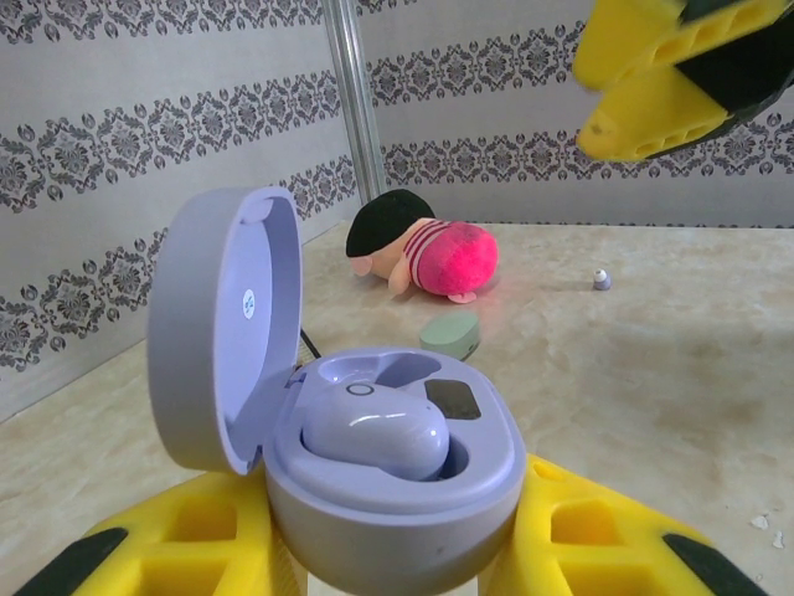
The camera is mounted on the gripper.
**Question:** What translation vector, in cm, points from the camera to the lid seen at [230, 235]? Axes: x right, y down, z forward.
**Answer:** [-2.1, -0.9, 6.4]

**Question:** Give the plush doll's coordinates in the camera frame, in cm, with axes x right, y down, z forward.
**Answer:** [1.1, -6.4, 52.5]

